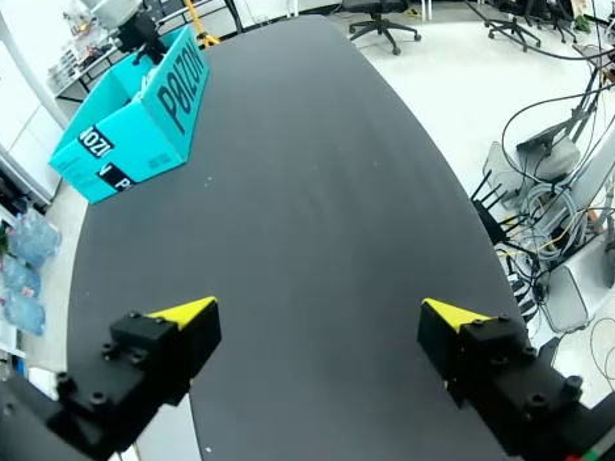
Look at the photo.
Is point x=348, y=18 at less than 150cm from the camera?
no
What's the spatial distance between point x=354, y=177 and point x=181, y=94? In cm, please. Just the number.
39
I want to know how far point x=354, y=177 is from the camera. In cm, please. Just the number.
37
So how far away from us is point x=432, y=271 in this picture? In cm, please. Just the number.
29
